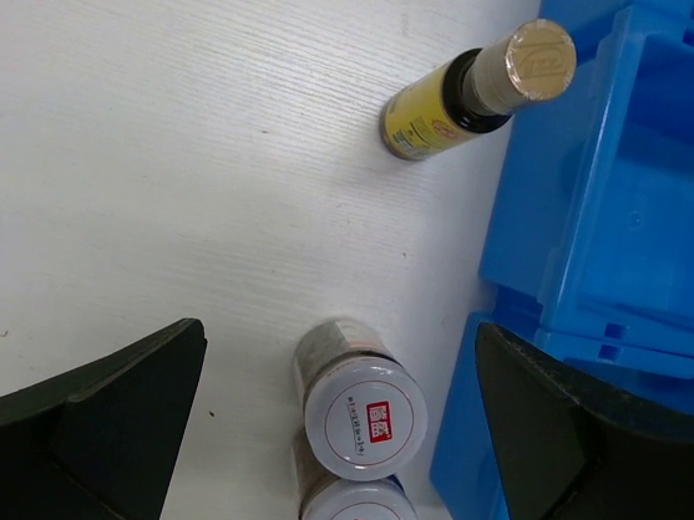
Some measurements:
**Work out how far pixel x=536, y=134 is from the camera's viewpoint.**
11.5in

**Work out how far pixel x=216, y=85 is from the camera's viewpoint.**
11.6in

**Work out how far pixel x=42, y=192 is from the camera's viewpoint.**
11.2in

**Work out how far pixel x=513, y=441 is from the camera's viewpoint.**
4.3in

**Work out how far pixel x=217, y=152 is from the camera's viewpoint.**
11.8in

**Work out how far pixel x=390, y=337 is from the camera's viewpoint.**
13.1in

